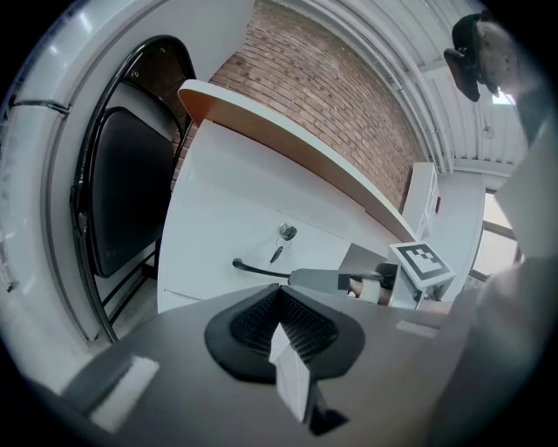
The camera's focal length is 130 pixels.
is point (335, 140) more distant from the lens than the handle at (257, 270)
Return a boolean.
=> true
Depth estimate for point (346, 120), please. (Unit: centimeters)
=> 80.7 centimeters
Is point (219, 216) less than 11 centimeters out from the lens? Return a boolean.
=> false
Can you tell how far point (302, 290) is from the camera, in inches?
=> 3.8 inches
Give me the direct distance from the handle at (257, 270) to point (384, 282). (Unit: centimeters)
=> 16.7 centimeters
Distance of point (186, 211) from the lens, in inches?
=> 6.1 inches
